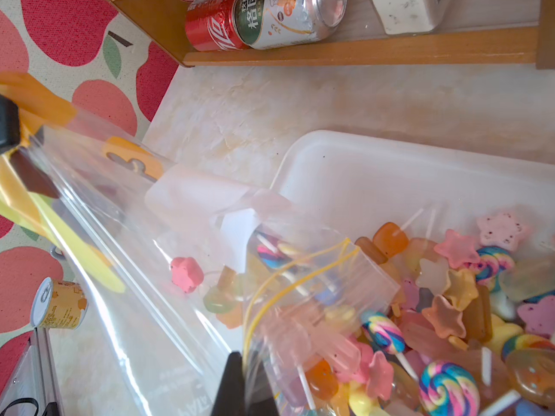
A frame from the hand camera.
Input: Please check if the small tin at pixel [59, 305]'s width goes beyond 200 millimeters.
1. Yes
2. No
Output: 2.
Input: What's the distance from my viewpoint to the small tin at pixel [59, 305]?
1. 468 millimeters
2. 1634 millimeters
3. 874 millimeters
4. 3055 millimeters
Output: 1.
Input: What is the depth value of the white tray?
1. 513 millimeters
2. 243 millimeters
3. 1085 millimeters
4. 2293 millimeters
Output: 2.
